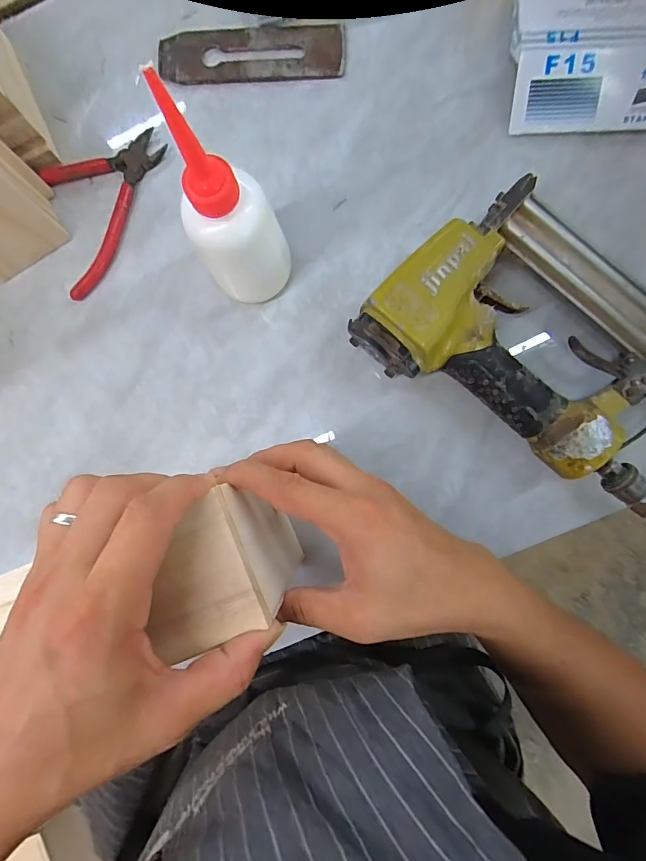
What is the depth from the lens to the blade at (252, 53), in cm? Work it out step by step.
Opposite edges: (157, 58), (345, 50)
Physical span across the view ≈ 15.9 cm
Span in the image = √((345 - 157)² + (58 - 50)²) = 188 px
Focal length ≈ 420 px
Distance from the camera = focal length × physical span / span in the image = 420 × 15.9 / 188 = 35.5 cm
